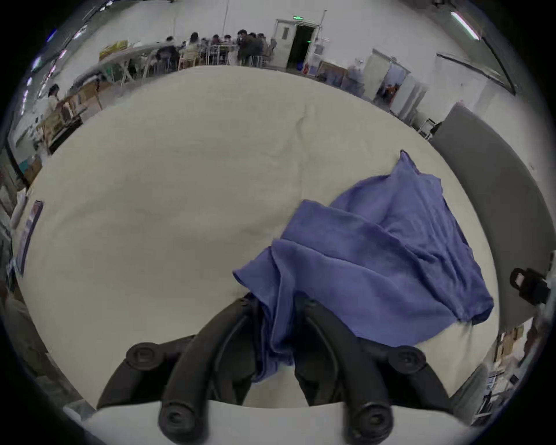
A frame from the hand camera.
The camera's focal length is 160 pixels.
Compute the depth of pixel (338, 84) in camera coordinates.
Pixel (338, 84) sits 4.10 m from the camera.
